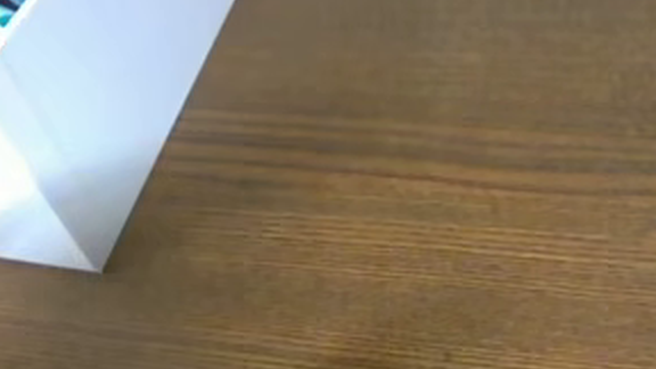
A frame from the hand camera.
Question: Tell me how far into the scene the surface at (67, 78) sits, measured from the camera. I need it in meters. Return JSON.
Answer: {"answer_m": 0.230}

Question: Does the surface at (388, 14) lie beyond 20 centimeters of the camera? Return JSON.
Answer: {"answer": true}

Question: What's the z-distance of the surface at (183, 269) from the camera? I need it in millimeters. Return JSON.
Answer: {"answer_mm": 257}

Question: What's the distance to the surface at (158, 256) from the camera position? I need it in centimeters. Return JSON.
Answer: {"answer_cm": 26.3}

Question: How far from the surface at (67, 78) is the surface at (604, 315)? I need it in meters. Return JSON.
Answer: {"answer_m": 0.180}

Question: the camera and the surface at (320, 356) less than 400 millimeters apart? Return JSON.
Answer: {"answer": true}

